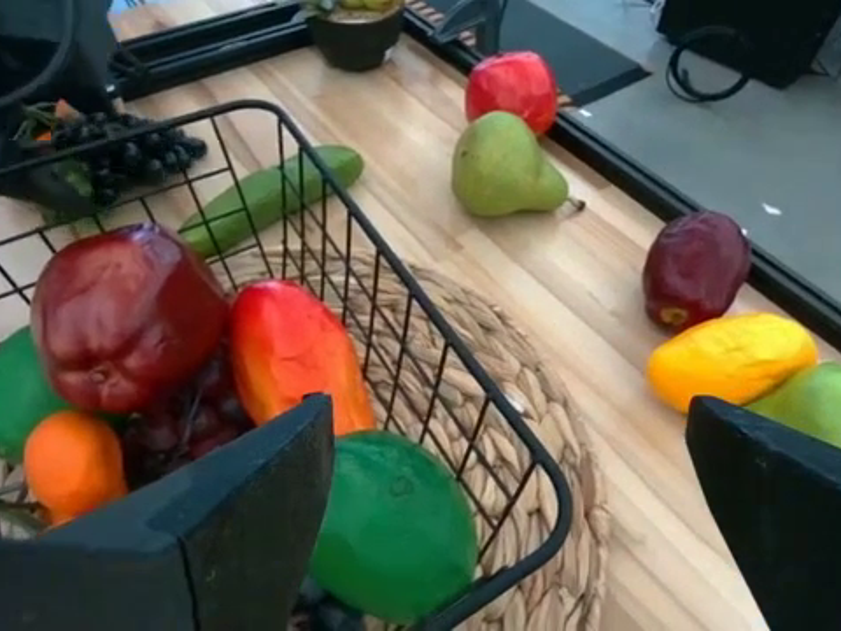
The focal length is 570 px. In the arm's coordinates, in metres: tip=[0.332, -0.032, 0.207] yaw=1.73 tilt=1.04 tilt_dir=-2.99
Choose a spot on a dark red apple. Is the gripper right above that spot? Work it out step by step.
Dark red apple: pixel (127, 316)
Where the gripper would land: below the image
Gap right in the image ≈ -0.150 m
Gap up in the image ≈ 0.093 m
Image right, in the arm's axes = (cos(yaw), sin(yaw)) = (cos(1.73), sin(1.73)) = (-0.159, 0.987)
Image up, in the arm's axes = (-sin(yaw), cos(yaw)) = (-0.987, -0.159)
Move = gap right × image right + gap up × image up = -0.150 × (-0.159, 0.987) + 0.093 × (-0.987, -0.159) = (-0.068, -0.163) m
Goal = tip + move = (0.332, -0.032) + (-0.068, -0.163) = (0.264, -0.195) m
Length of the move = √((-0.068)² + (-0.163)²) = 0.177 m
Lined up (within 0.02 m)? 0.177 ≥ 0.02, so no
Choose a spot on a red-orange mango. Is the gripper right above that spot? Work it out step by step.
Red-orange mango: pixel (298, 358)
Where the gripper would land: below the image
Gap right in the image ≈ -0.088 m
Gap up in the image ≈ 0.098 m
Image right, in the arm's axes = (cos(yaw), sin(yaw)) = (cos(1.73), sin(1.73)) = (-0.159, 0.987)
Image up, in the arm's axes = (-sin(yaw), cos(yaw)) = (-0.987, -0.159)
Move = gap right × image right + gap up × image up = -0.088 × (-0.159, 0.987) + 0.098 × (-0.987, -0.159) = (-0.083, -0.102) m
Goal = tip + move = (0.332, -0.032) + (-0.083, -0.102) = (0.249, -0.134) m
Length of the move = √((-0.083)² + (-0.102)²) = 0.132 m
Lined up (within 0.02 m)? 0.132 ≥ 0.02, so no
